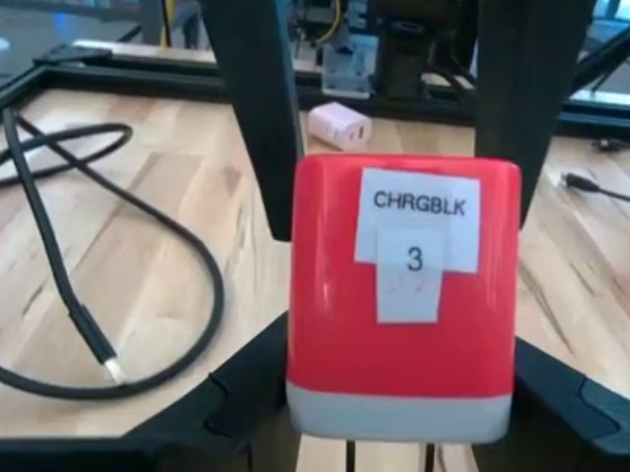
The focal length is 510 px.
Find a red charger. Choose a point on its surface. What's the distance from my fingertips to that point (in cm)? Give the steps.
Where the fingertips would meet: pixel (384, 340), depth ≈ 11.0 cm
Red charger: pixel (405, 229), depth ≈ 6.5 cm
Forward = object depth - fingertip depth = 6.5 - 11.0 = -4.5 cm
Right of the fingertips ≈ -0.2 cm
Down from the fingertips ≈ -2.2 cm
Straight-line distance = sqrt(forward^2 + right^2 + down^2) = sqrt((-4.5)^2 + (-0.2)^2 + (-2.2)^2) = 5.0 cm
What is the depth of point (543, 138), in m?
0.082
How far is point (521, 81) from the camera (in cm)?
7.9
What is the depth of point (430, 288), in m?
0.065
